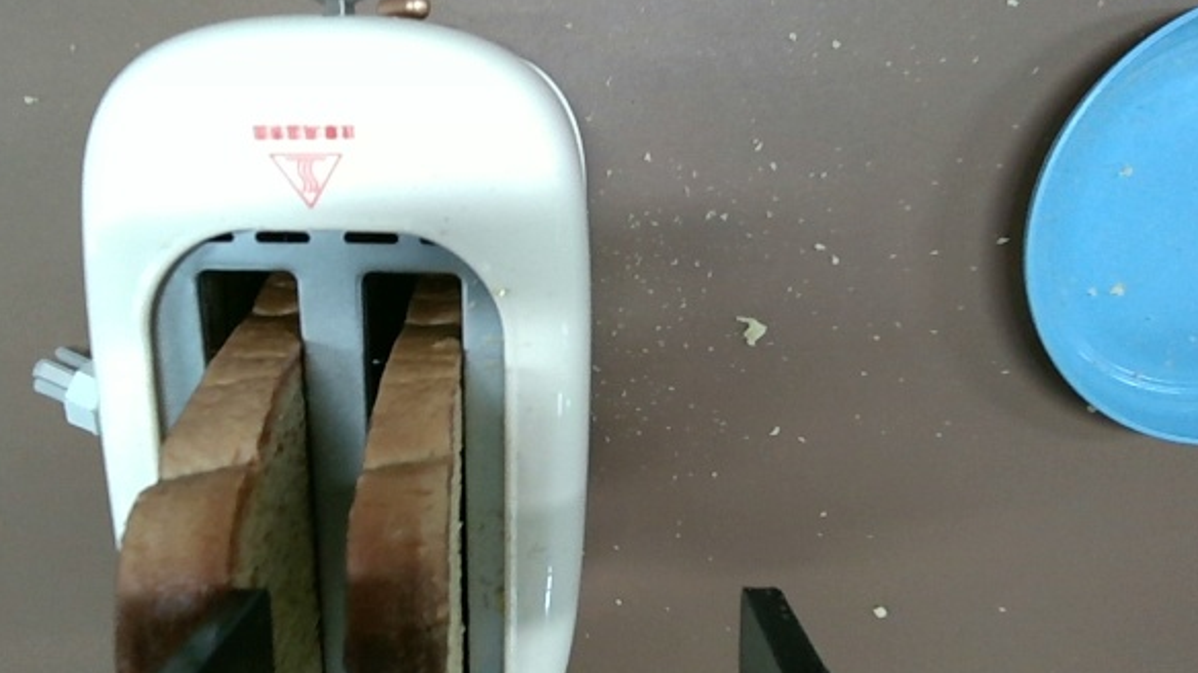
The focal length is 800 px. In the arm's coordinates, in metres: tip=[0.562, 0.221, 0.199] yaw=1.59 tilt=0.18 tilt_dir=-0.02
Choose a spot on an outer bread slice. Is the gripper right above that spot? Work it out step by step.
Outer bread slice: pixel (226, 511)
Spot straight below the gripper: (520, 497)
Error right in the image ≈ -0.053 m
Error up in the image ≈ 0.026 m
Image right, in the arm's axes = (cos(yaw), sin(yaw)) = (cos(1.59), sin(1.59)) = (-0.019, 1.000)
Image up, in the arm's axes = (-sin(yaw), cos(yaw)) = (-1.000, -0.019)
Move = error right · image right + error up · image up = -0.053 · (-0.019, 1.000) + 0.026 · (-1.000, -0.019) = (-0.025, -0.053) m
Goal = tip + move = (0.562, 0.221) + (-0.025, -0.053) = (0.537, 0.168) m
Distance to move = √((-0.025)² + (-0.053)²) = 0.059 m
Lined up (within 0.02 m)? 0.059 ≥ 0.02, so no
